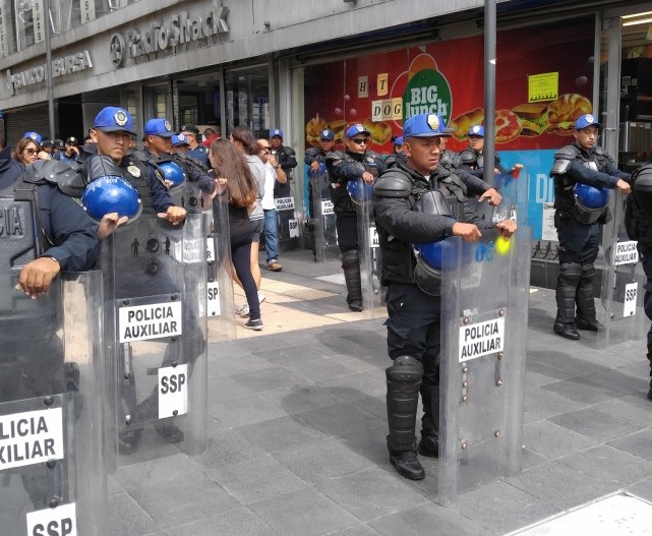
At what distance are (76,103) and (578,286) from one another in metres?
21.0

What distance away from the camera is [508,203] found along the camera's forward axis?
6.54 meters

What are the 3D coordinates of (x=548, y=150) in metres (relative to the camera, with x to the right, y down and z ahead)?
(2.90, -1.54, 9.87)

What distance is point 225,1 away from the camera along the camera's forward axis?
14.4 metres

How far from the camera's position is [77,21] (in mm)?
21619

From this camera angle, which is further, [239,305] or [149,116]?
[149,116]

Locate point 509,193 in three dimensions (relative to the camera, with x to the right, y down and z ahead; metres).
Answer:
(2.37, -0.96, 9.78)

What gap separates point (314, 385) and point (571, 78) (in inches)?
232

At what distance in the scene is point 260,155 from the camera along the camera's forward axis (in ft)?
32.7

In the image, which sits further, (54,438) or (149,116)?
(149,116)

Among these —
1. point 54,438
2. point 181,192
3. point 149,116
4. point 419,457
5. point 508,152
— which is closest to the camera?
point 54,438

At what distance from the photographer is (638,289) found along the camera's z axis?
678cm

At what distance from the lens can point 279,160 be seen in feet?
41.3

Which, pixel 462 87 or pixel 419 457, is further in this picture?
pixel 462 87

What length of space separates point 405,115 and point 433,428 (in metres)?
8.52

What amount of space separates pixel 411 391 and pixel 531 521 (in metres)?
0.89

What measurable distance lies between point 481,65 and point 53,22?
1734cm

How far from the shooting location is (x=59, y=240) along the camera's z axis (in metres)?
3.13

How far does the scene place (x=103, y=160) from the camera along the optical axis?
14.6ft

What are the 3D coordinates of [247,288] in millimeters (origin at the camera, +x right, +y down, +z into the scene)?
(-791, 205, 7565)

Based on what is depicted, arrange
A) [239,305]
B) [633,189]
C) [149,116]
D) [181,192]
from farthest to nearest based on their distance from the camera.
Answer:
[149,116]
[239,305]
[181,192]
[633,189]

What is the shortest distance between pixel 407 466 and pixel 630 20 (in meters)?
6.99

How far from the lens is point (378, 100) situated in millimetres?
12723
